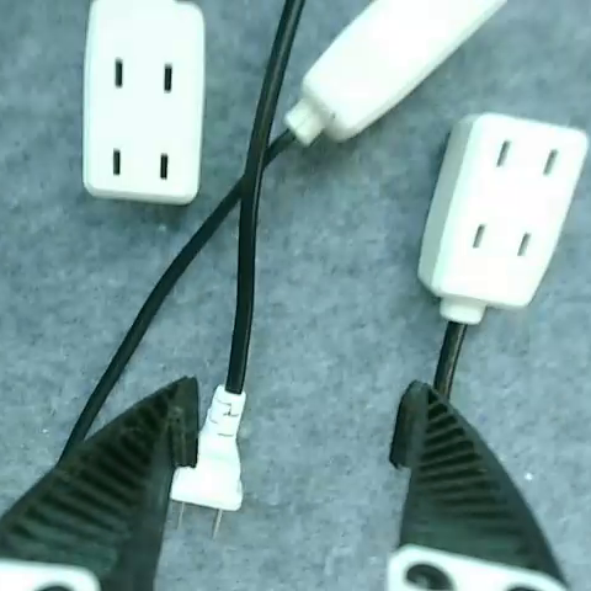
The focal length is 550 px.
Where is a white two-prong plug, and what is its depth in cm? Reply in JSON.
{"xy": [209, 462], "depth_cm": 16.9}
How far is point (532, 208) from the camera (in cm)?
14.3
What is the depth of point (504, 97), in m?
0.155
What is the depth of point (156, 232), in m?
0.165
